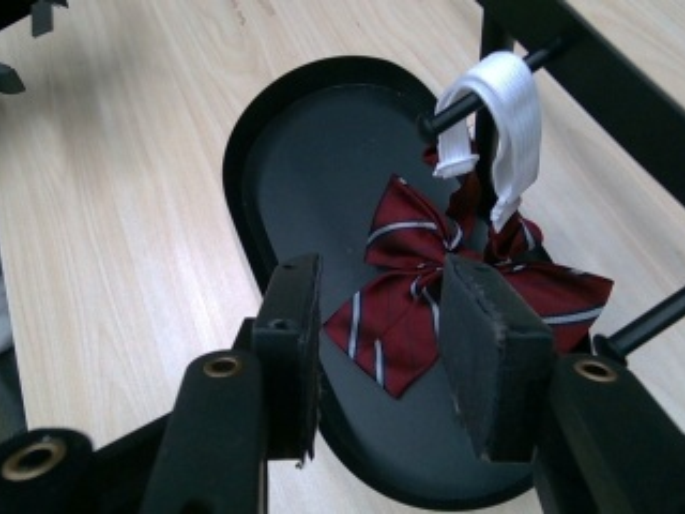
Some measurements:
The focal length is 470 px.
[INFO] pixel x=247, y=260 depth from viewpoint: 13 inches.
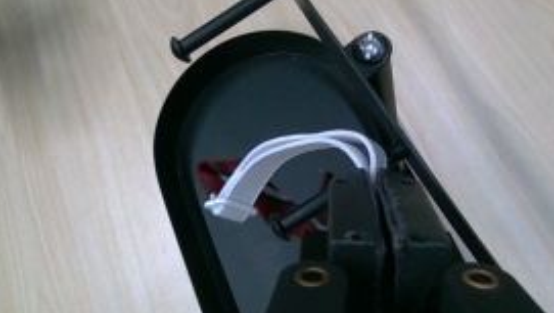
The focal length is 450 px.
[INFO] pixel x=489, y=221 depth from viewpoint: 11 inches.
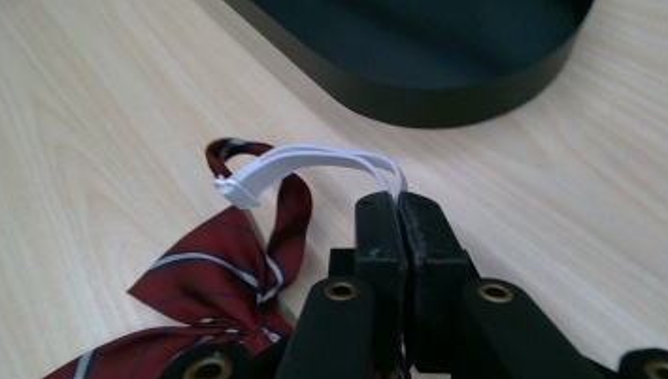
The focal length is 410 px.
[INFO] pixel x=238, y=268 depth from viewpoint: 7 inches.
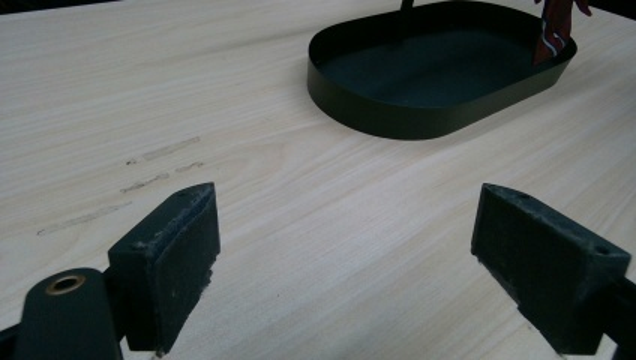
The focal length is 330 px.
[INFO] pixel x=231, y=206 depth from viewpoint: 8 inches.
